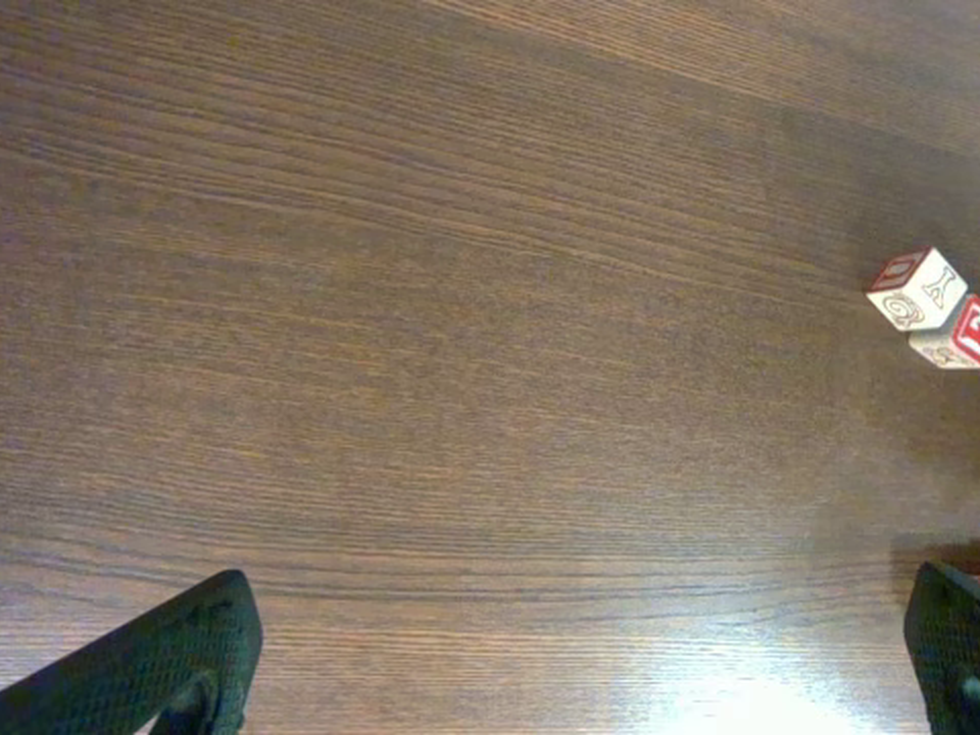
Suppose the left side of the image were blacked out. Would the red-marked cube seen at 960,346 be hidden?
no
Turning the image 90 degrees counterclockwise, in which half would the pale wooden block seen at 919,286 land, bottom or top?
top
